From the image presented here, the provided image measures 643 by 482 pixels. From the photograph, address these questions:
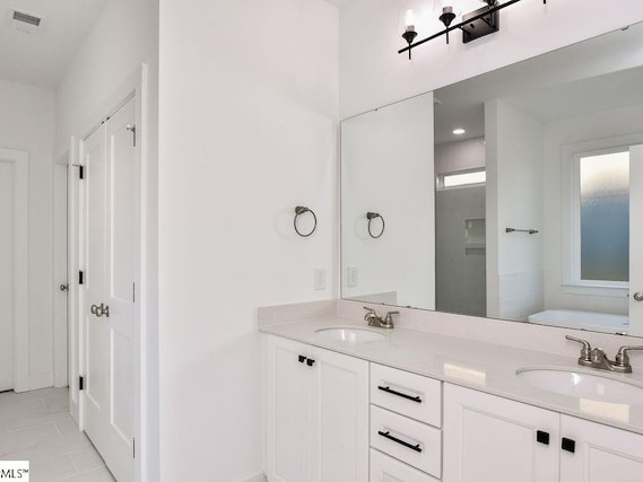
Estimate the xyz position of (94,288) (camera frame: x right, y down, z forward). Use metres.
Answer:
(-1.47, 0.31, 2.60)

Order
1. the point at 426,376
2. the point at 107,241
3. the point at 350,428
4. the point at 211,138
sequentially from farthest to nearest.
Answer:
the point at 107,241
the point at 211,138
the point at 350,428
the point at 426,376

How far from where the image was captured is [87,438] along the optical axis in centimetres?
268

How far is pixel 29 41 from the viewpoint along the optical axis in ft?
9.22

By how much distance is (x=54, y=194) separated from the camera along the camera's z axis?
3681 millimetres

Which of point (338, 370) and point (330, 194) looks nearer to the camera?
point (338, 370)

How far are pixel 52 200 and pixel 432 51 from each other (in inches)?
139

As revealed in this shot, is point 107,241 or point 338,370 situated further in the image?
point 107,241

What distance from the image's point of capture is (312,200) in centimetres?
234

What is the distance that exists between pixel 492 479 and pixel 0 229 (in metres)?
4.13

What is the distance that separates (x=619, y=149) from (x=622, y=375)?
814mm

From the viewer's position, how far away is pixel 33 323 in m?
3.64

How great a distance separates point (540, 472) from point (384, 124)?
5.90 feet

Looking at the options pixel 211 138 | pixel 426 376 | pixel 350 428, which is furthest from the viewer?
pixel 211 138

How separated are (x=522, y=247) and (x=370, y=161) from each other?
1027mm

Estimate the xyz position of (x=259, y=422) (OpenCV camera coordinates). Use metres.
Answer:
(-0.32, 0.94, 2.06)

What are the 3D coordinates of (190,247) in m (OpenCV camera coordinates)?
(-0.60, 0.03, 1.85)

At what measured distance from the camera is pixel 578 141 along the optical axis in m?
1.58

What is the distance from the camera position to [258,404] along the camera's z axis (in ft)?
6.77

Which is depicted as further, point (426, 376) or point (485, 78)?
point (485, 78)

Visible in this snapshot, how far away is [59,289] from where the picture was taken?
3704mm

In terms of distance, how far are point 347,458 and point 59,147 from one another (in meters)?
3.49

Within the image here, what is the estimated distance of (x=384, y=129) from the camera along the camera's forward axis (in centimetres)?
230
